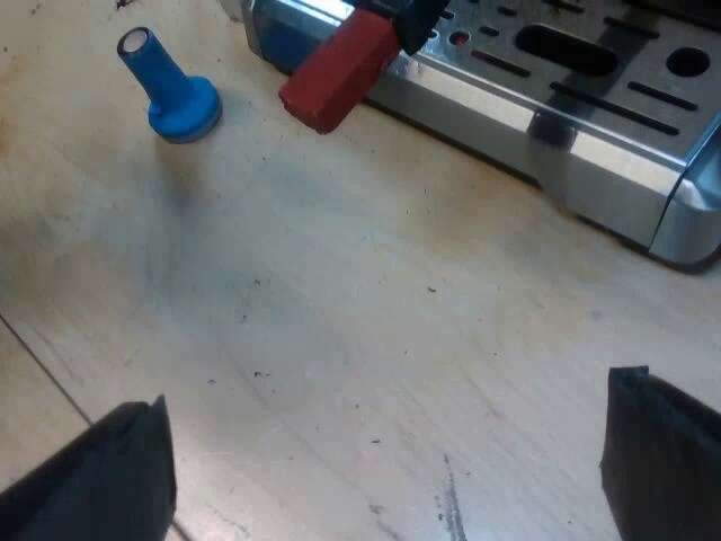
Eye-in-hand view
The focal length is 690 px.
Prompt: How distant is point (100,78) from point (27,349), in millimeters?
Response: 224

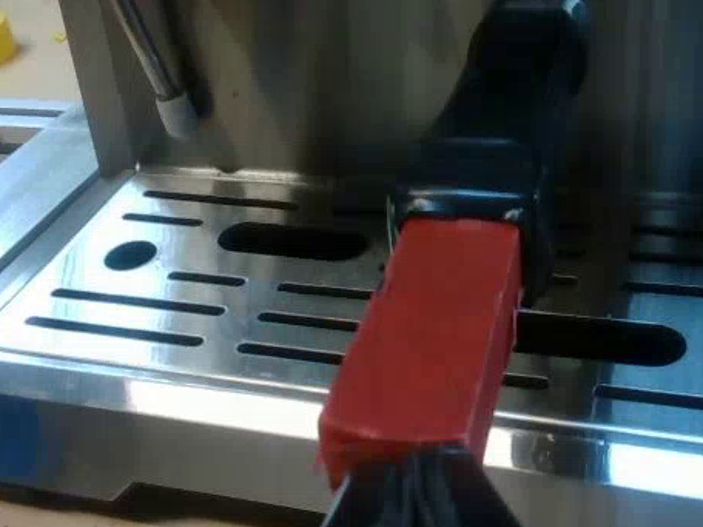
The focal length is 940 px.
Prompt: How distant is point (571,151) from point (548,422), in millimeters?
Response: 120

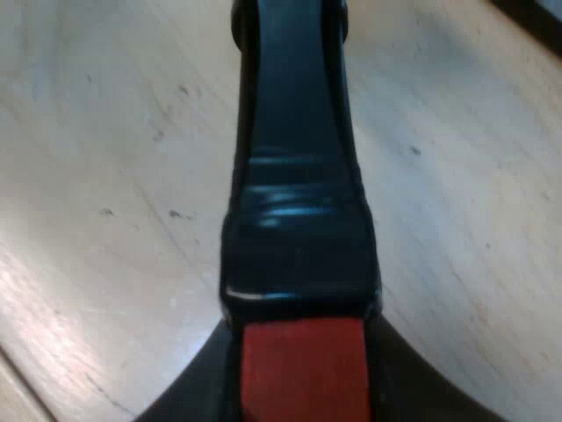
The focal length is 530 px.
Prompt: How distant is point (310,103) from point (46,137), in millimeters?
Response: 172

